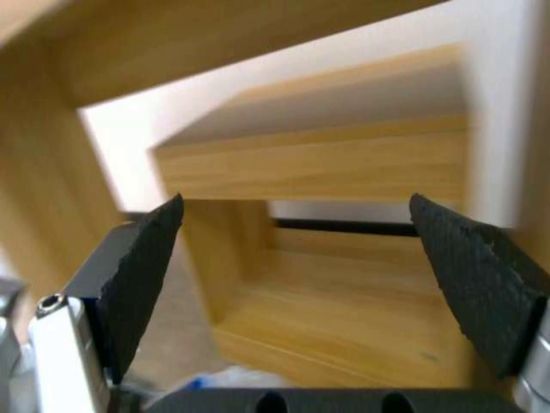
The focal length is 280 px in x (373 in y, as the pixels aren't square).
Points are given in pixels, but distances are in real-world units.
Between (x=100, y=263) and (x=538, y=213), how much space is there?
0.516 m

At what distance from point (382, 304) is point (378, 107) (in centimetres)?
40.9

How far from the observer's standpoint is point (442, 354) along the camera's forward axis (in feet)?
1.789

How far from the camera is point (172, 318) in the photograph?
959mm

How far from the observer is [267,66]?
2.899 ft

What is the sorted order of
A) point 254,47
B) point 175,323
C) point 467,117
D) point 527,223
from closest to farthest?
1. point 467,117
2. point 527,223
3. point 254,47
4. point 175,323

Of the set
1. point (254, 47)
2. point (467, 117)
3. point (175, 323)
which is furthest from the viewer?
point (175, 323)

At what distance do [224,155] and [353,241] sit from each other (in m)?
0.517

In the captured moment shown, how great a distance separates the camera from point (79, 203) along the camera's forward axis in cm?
100.9

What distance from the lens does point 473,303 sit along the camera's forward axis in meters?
0.088

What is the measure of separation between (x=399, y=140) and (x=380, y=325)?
39.3 centimetres

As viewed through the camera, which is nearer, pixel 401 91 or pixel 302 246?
pixel 401 91

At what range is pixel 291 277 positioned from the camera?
822 mm

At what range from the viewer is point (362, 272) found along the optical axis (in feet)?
2.491

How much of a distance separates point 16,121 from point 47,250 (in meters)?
0.321

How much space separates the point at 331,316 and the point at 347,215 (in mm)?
369

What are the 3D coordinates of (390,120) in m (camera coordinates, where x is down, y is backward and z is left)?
(-0.082, -0.351, -0.147)

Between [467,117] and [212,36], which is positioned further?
[212,36]

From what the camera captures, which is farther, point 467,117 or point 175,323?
point 175,323

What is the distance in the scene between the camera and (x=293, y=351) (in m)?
0.645

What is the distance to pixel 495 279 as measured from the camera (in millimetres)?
79

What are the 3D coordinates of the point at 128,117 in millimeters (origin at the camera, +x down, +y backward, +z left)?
(-305, -1248, 664)

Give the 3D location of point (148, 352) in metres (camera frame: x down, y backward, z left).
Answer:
(0.346, -0.872, 0.402)
